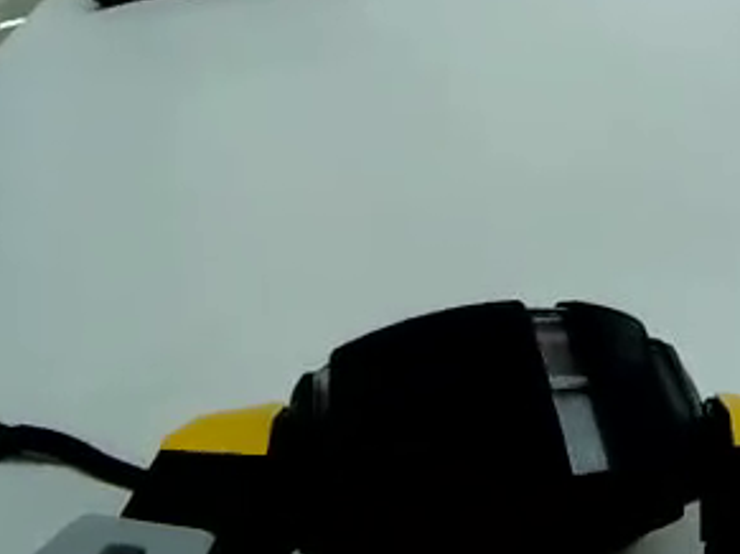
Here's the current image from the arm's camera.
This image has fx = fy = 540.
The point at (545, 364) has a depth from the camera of 7.6 cm.
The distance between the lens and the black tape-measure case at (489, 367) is 7.8 cm.
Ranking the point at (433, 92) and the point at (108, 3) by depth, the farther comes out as the point at (108, 3).
